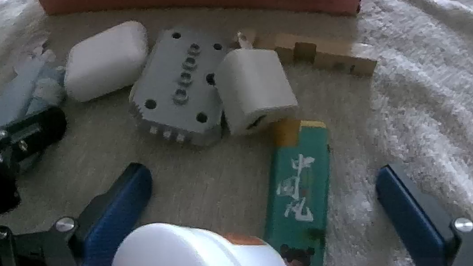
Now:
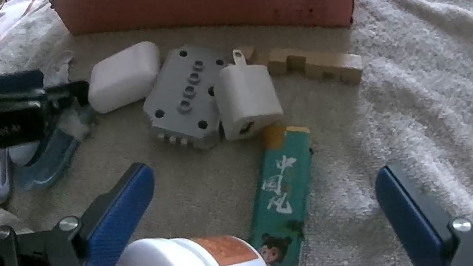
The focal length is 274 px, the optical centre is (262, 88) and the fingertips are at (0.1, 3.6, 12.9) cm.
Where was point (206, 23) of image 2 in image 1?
[199, 4]
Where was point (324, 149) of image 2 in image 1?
[340, 146]
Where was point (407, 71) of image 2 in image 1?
[418, 65]
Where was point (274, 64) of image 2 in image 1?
[281, 51]
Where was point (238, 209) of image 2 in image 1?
[247, 216]
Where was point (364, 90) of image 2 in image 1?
[377, 83]
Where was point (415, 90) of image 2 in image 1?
[427, 85]
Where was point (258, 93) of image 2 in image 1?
[270, 82]
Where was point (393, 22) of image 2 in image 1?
[399, 14]
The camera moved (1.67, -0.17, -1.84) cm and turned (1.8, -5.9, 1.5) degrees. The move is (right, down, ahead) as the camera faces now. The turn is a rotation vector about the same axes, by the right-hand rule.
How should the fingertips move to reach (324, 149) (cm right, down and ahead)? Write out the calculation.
Same point in image 1: (340, 146)
Lens distortion: small
Without the rotation = (340, 146) rotated by (-1.8, 5.9, -1.5) degrees = (374, 155)
Disparity in x = 374 - 324 = 50 px
Pixels from centre = 374 - 262 = 112 px
Depth = (focal length * move right - pixels from centre * move ahead) / disparity = (274 * 1.67 - 112 * (-1.84)) / 50 = (457.58 - (-206.08)) / 50 = 663.66 / 50 = 13.3 cm
Right of the camera: about 3.1 cm
Down from the camera: about 3.1 cm
From the fingertips = (right, down, depth) - fingertips = (3.1, 3.1, 13.3) - (0.1, 3.6, 12.9) = (3.0, -0.5, 0.4) cm
Would the fingertips close on that exact spot? maybe
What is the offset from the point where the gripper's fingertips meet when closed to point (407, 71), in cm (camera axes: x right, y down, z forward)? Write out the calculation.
Same point in image 1: (418, 65)
Lens distortion: too large to triangulate
Estimated depth: about 15.2 cm
Right of the camera: about 9.0 cm
Down from the camera: about -1.0 cm
From the fingertips = (right, down, depth) - fingertips = (9.0, -1.0, 15.2) - (0.1, 3.6, 12.9) = (8.9, -4.6, 2.3) cm
Would the fingertips close on that exact spot? no
